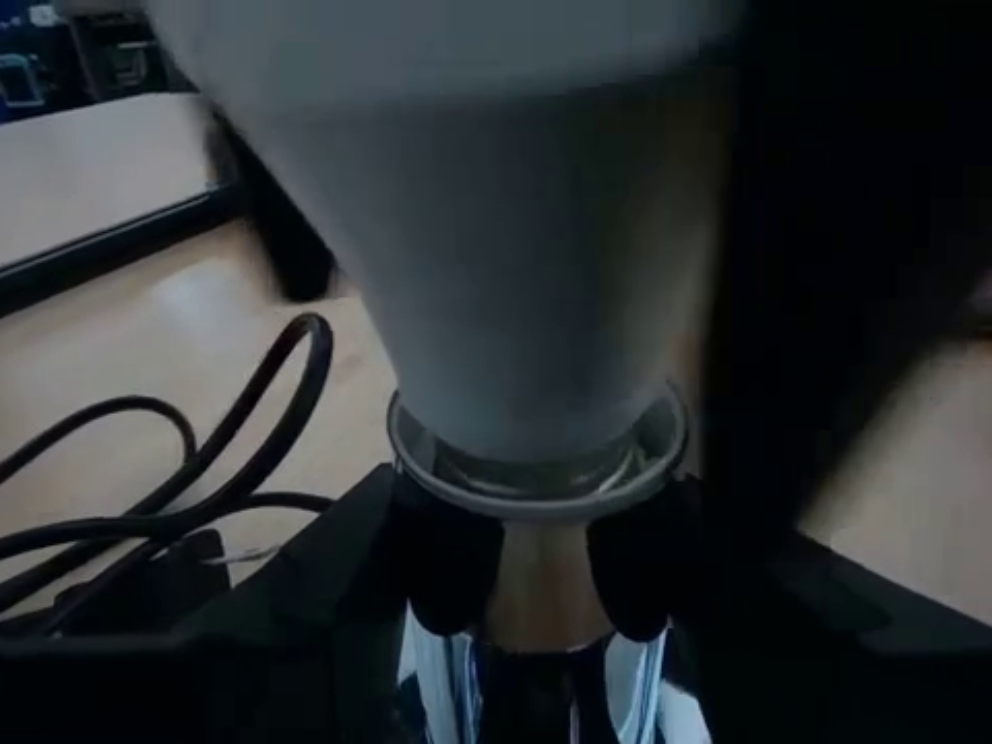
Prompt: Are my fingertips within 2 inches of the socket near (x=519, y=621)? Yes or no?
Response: yes

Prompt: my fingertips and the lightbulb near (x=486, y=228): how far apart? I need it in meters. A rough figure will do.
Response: It measures 0.07 meters.

